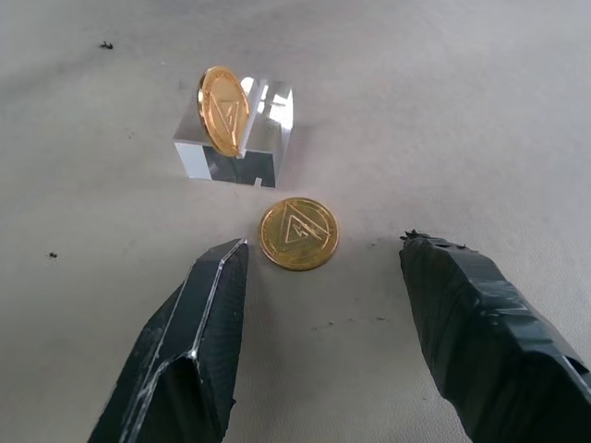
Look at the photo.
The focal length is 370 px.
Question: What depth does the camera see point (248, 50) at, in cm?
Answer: ~14.8cm

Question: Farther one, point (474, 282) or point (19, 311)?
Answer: point (19, 311)

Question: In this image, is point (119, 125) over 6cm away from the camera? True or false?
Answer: true

